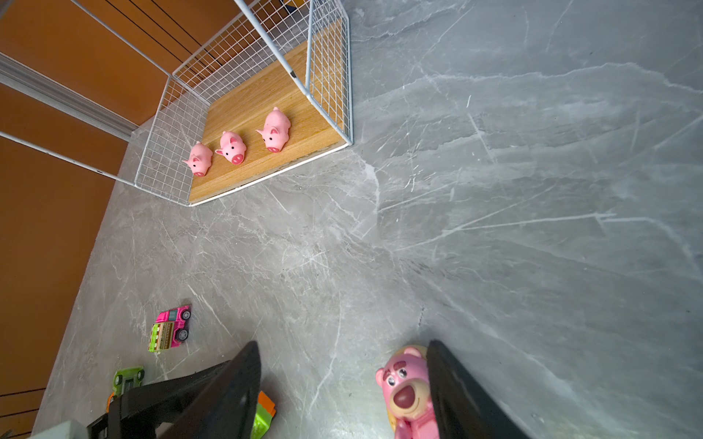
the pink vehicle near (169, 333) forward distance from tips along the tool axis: 15 cm
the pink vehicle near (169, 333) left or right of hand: Left
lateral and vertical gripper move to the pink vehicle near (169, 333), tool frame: Left by 21 cm, down by 18 cm
